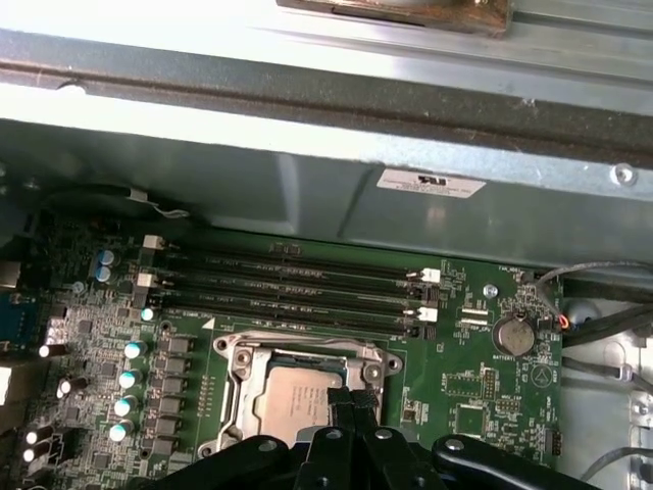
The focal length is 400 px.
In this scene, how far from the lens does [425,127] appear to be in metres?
0.083

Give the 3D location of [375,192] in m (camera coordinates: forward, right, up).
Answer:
(0.138, 0.017, 0.020)

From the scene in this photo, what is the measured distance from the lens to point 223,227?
0.229 m

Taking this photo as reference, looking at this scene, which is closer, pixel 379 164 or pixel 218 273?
pixel 379 164

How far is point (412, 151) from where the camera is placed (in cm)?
8.2

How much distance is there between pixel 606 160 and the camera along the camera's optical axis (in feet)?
0.276

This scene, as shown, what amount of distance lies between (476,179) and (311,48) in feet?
0.733

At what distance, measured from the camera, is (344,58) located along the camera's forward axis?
0.269 metres

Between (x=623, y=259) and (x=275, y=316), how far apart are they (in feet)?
0.576

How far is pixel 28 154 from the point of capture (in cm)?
14.2

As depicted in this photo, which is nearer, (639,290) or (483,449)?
(483,449)

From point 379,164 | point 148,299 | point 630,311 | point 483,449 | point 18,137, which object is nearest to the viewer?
point 379,164

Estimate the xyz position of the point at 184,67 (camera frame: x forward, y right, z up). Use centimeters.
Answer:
(8.1, -2.9, 3.7)

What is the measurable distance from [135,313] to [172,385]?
4.4 centimetres

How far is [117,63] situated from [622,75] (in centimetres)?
32.4

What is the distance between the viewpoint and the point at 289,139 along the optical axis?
82mm

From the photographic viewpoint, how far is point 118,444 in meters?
0.209
